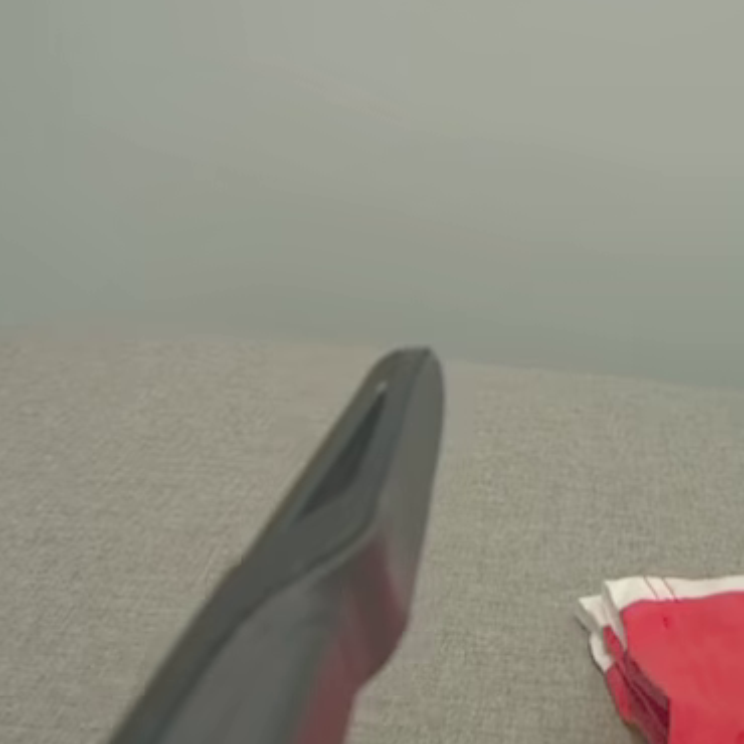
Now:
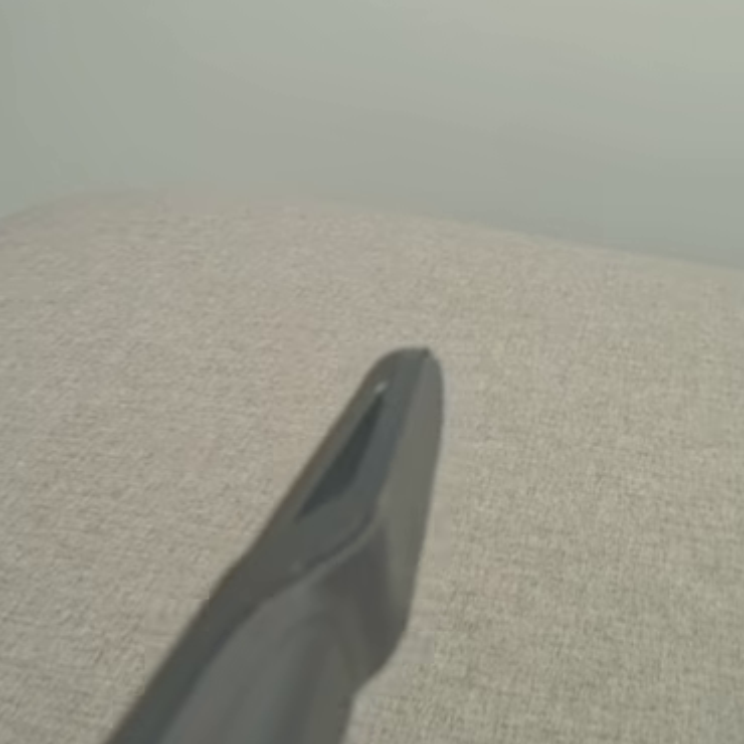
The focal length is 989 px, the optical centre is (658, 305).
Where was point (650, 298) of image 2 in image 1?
[520, 421]
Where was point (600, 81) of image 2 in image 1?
[486, 183]
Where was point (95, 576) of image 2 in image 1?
out of view
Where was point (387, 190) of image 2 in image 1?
[274, 301]
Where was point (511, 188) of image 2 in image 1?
[403, 293]
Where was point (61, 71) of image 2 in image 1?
out of view
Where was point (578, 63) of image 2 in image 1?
[462, 167]
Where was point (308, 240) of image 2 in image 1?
[164, 380]
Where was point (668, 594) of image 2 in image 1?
out of view
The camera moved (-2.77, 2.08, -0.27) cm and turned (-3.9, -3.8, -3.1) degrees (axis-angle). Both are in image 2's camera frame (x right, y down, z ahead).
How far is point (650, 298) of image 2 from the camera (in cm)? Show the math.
In image 1: (520, 421)
Lens distortion: small
With the camera's turn undone = (520, 421) rotated by (3.9, 3.8, 3.1) degrees = (583, 347)
Disparity in x = 583 - 650 = -67 px
Pixels from centre = 583 - 658 = -75 px
Depth = (focal length * move right - pixels from centre * move ahead) / disparity = (989 * (-2.77) - (-75) * (-0.27)) / (-67) = (-2739.53 - 20.25) / (-67) = -2759.78 / (-67) = 41.2 cm
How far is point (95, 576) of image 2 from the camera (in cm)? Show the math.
In image 1: out of view, so can't triangulate
Estimated depth ~ 24.1 cm
